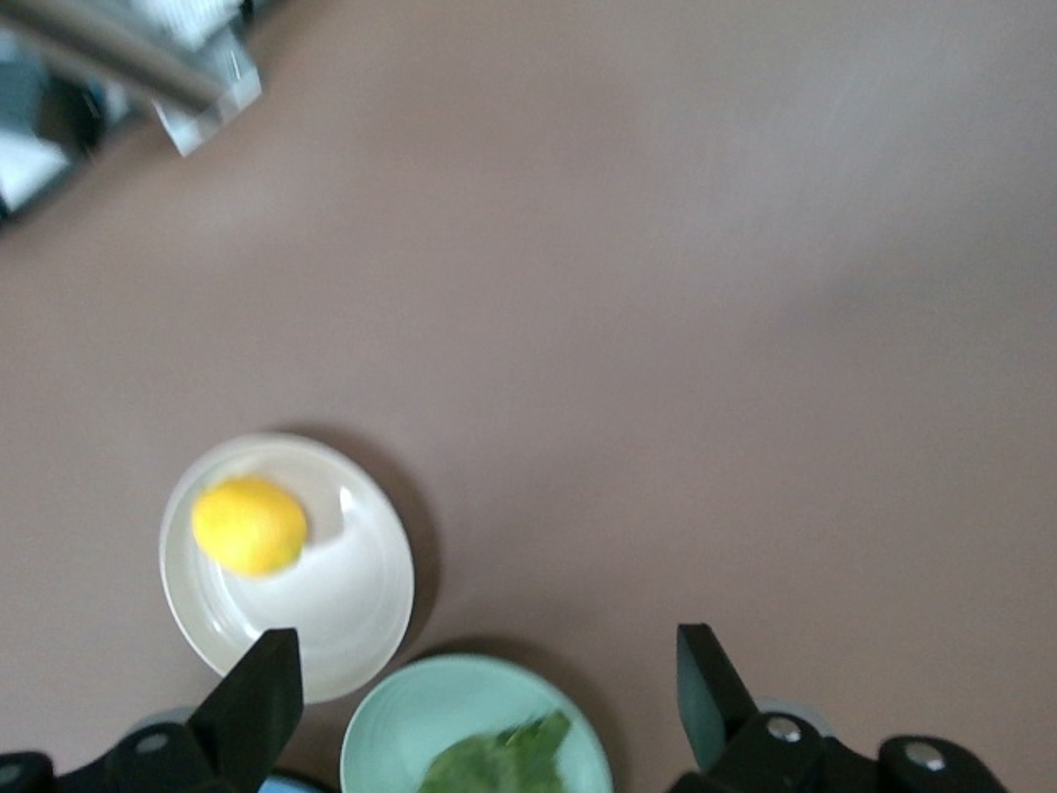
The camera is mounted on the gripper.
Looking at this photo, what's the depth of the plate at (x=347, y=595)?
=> Approx. 46.3cm
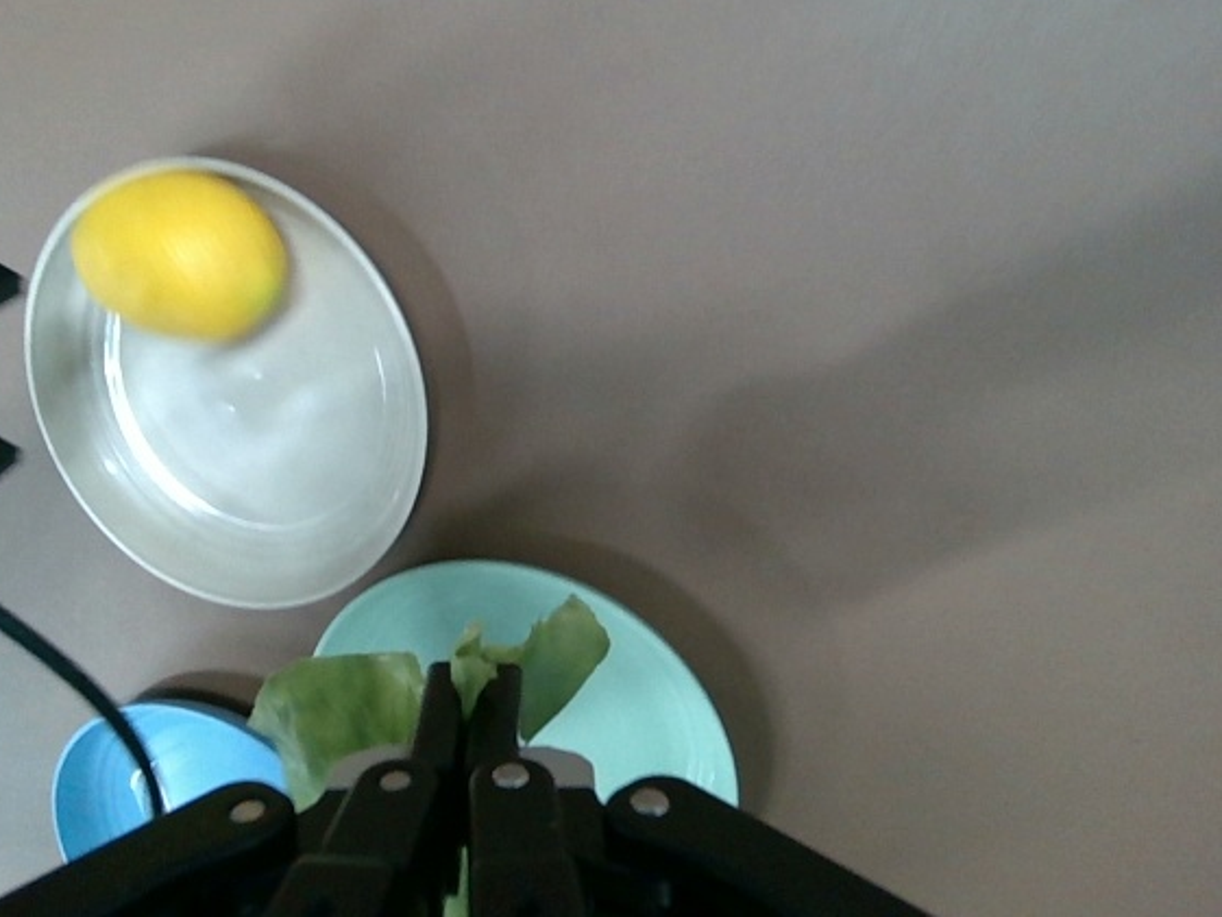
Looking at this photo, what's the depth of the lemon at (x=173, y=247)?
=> Approx. 31.8cm
